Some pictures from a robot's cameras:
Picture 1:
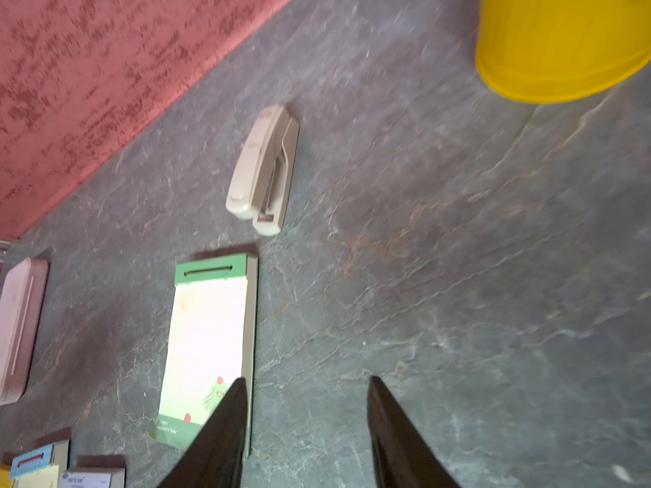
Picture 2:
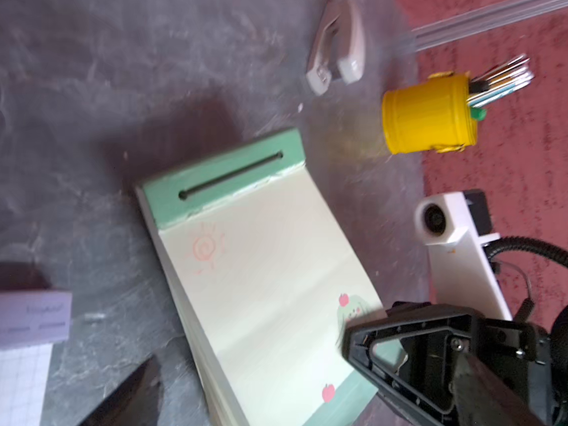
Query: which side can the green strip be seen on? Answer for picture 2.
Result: Left.
